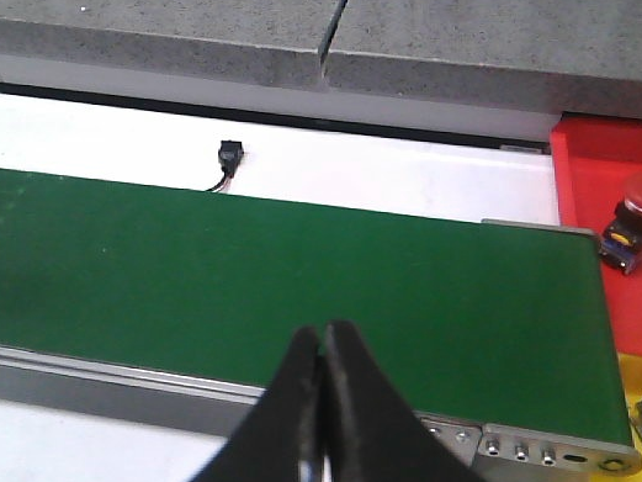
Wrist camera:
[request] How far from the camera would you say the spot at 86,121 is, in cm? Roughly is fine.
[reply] Estimated at 61 cm.
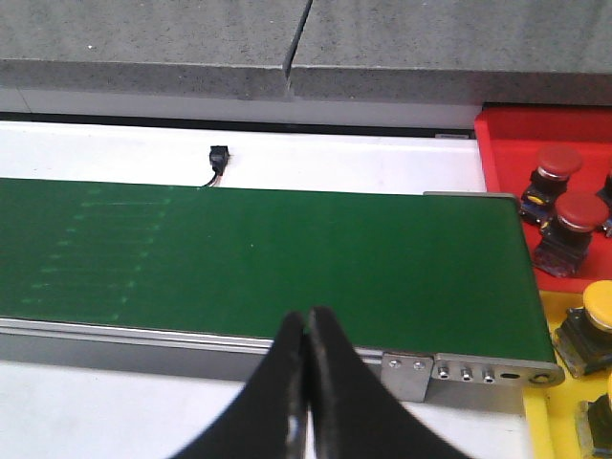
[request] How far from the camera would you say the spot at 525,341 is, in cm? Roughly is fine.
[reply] Estimated at 31 cm.
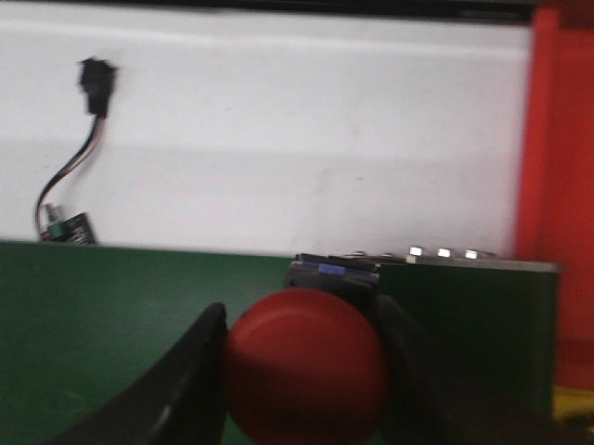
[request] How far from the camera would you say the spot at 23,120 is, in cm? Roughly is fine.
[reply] Estimated at 33 cm.
